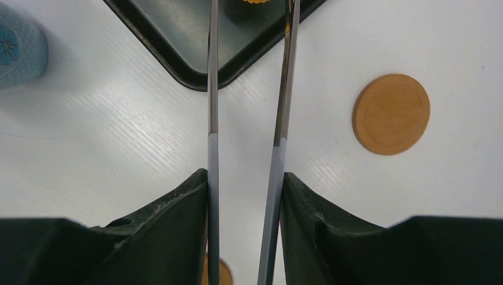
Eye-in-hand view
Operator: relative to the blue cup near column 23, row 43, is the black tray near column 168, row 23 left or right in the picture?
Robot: Right.
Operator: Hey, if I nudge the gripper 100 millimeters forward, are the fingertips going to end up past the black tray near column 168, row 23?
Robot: No.
